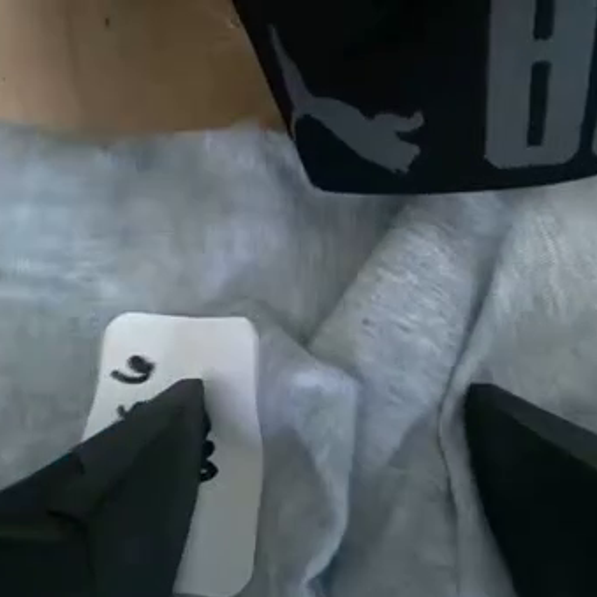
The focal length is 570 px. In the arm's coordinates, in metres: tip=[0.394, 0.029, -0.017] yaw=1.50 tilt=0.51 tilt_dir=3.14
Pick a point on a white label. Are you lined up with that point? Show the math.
White label: at (233, 449)
Spot straight below the gripper: (342, 416)
Gap right in the picture ≈ -0.021 m
Gap up in the picture ≈ -0.005 m
Picture right, in the arm's axes = (cos(yaw), sin(yaw)) = (cos(1.50), sin(1.50)) = (0.071, 0.997)
Picture up, in the arm's axes = (-sin(yaw), cos(yaw)) = (-0.997, 0.071)
Move = gap right * picture right + gap up * picture up = -0.021 * (0.071, 0.997) + (-0.005) * (-0.997, 0.071) = (0.003, -0.021) m
New position = tip + move = (0.394, 0.029) + (0.003, -0.021) = (0.397, 0.008) m
Distance to move = sqrt(0.003^2 + (-0.021)^2) = 0.021 m
Lined up (within 0.02 m)? 0.021 >= 0.02, so no
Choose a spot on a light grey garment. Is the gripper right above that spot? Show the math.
Light grey garment: at (464, 317)
Spot straight below the gripper: (342, 416)
Gap right in the picture ≈ 0.022 m
Gap up in the picture ≈ 0.019 m
Picture right, in the arm's axes = (cos(yaw), sin(yaw)) = (cos(1.50), sin(1.50)) = (0.071, 0.997)
Picture up, in the arm's axes = (-sin(yaw), cos(yaw)) = (-0.997, 0.071)
Move = gap right * picture right + gap up * picture up = 0.022 * (0.071, 0.997) + 0.019 * (-0.997, 0.071) = (-0.017, 0.023) m
New position = tip + move = (0.394, 0.029) + (-0.017, 0.023) = (0.377, 0.052) m
Distance to move = sqrt((-0.017)^2 + 0.023^2) = 0.029 m
Lined up (within 0.02 m)? 0.029 >= 0.02, so no
